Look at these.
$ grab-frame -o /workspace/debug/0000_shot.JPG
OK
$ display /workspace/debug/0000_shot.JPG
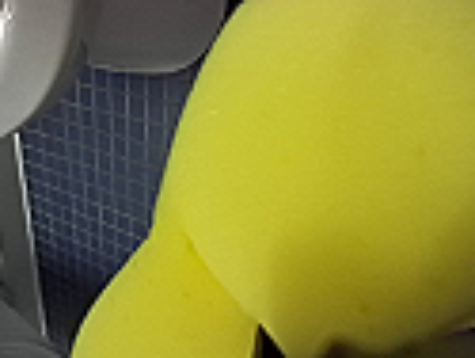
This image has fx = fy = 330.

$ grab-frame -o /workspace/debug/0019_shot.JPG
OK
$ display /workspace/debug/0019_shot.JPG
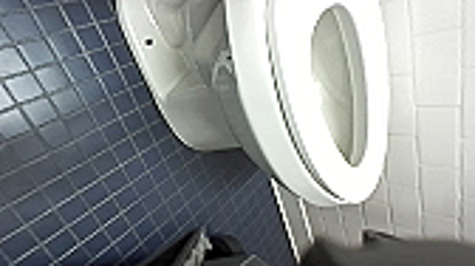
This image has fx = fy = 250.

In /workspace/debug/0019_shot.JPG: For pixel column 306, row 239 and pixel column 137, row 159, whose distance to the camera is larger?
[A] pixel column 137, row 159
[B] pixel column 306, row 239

[B]

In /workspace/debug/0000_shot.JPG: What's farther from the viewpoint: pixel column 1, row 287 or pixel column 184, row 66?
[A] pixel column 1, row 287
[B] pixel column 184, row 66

[A]

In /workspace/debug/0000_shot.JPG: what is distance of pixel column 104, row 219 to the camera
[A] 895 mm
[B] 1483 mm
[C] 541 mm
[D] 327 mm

[A]

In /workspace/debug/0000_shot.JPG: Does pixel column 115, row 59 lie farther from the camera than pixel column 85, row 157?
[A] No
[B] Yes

[A]

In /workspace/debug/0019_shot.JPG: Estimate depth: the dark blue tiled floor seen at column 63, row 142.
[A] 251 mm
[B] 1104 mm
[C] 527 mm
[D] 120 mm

[C]

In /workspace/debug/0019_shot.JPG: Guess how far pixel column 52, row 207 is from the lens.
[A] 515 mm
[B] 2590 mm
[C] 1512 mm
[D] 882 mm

[A]

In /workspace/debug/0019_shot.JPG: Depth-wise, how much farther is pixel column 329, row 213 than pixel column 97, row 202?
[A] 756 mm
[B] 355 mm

[B]

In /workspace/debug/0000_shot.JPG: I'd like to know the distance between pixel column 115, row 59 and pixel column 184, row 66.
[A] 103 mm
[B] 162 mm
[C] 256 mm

[B]

